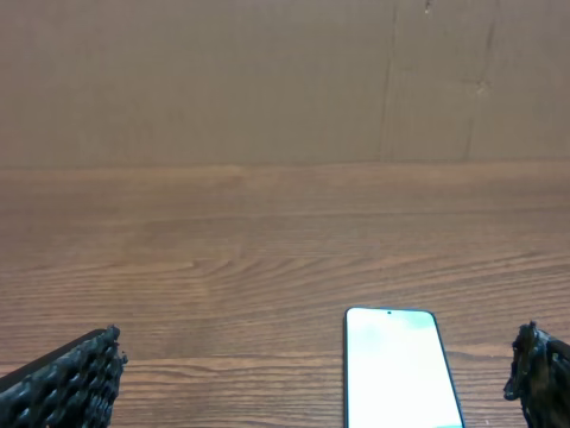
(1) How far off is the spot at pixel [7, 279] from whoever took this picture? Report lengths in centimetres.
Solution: Maybe 39.4 centimetres.
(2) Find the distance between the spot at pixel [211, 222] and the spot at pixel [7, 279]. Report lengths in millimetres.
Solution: Just about 211 millimetres.
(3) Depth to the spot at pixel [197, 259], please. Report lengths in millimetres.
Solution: 412 millimetres or so.
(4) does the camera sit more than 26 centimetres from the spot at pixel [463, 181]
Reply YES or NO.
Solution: YES
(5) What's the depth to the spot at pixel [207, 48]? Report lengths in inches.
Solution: Looks like 21.5 inches.
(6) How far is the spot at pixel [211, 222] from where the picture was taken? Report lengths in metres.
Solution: Close to 0.476 metres.
